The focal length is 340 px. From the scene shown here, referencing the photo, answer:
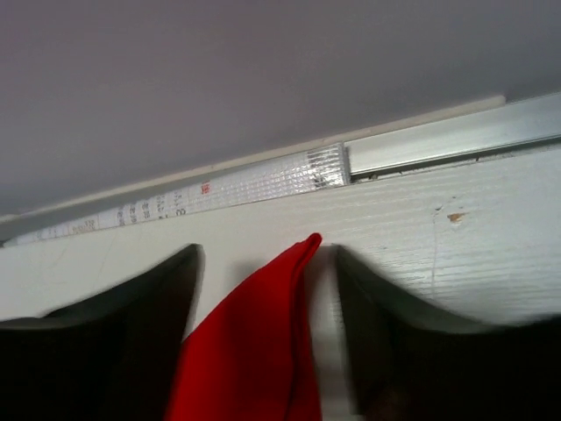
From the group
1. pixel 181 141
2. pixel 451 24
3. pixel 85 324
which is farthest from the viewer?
pixel 181 141

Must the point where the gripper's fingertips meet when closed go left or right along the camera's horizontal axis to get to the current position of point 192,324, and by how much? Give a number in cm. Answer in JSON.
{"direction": "left", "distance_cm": 4.0}

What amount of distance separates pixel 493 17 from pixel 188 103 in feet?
0.42

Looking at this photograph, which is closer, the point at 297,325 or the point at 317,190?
the point at 297,325

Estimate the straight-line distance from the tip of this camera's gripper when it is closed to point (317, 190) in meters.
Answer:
0.04

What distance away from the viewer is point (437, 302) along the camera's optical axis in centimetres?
13.2

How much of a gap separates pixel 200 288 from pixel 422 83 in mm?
148

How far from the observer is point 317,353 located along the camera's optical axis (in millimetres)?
146

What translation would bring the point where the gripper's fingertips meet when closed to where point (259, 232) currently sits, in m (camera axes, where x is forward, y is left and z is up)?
(0.028, 0.004, 0.008)

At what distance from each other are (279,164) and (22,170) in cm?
17.8

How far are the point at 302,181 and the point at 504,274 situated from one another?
10.1cm

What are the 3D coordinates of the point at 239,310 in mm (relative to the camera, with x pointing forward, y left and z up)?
(146, 17, -40)

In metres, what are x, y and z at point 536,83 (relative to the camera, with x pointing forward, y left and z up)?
(0.151, -0.114, 0.059)

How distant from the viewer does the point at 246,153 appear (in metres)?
0.21

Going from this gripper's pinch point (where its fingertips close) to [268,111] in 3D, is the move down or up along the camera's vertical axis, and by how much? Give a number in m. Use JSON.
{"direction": "up", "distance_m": 0.068}

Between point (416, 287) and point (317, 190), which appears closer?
point (416, 287)

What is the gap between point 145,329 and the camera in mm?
92

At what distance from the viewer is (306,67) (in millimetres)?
142

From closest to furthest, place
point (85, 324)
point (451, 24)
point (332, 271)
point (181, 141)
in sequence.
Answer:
point (85, 324) → point (451, 24) → point (332, 271) → point (181, 141)

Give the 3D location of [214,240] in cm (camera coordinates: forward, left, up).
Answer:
(18.8, 3.6, -1.4)

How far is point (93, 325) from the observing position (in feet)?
0.22

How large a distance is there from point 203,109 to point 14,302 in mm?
221

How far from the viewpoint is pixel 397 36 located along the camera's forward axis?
5.01 inches

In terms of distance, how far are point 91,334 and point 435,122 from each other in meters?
0.16

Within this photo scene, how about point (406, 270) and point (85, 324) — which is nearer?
point (85, 324)

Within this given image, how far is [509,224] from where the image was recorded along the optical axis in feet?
0.42

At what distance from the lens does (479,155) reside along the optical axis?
0.16 meters
